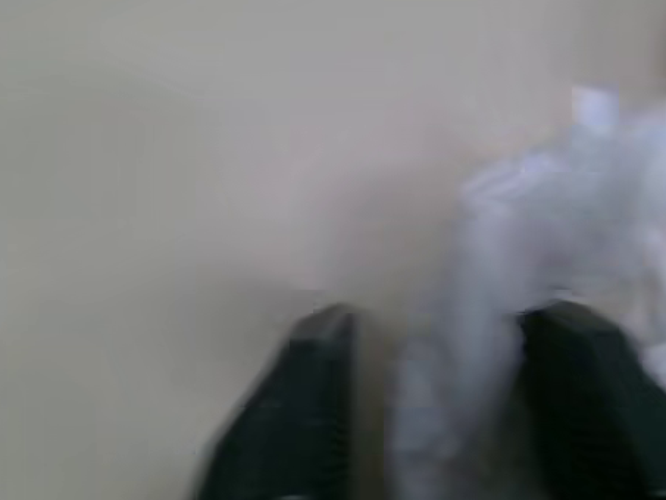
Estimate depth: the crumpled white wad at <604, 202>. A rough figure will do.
9 cm or so.
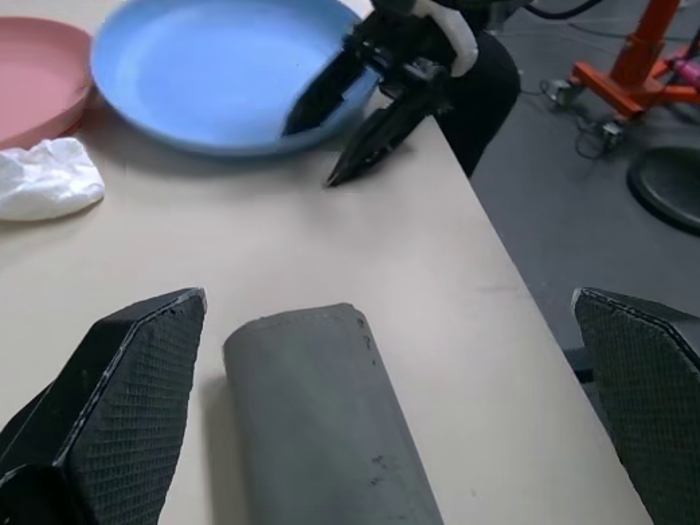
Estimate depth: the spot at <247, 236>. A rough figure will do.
28 cm or so.
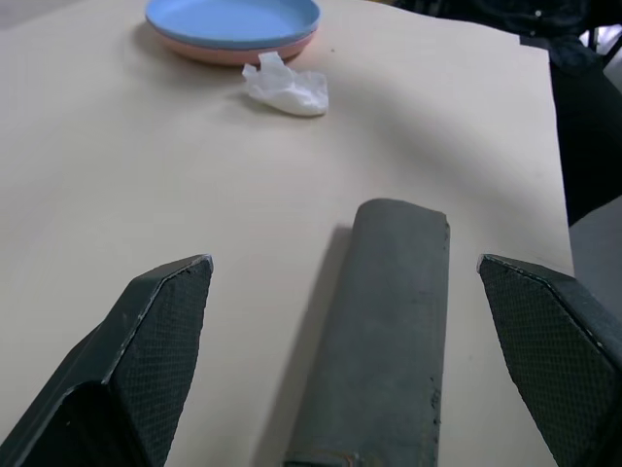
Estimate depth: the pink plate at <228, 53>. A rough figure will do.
37 cm or so.
